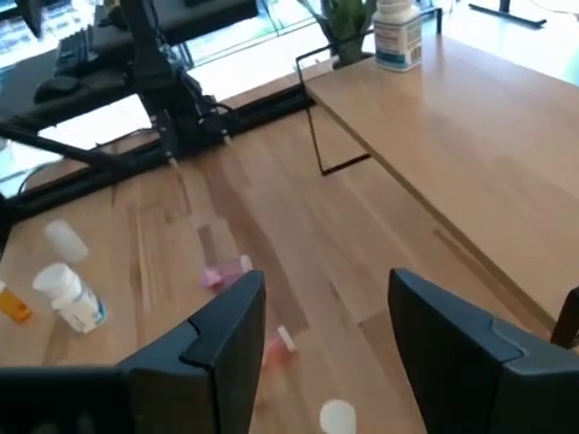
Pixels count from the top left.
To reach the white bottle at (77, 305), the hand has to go left.
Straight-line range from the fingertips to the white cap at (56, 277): four hundred nineteen millimetres.
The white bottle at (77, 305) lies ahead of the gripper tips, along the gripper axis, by two hundred seventy-nine millimetres.
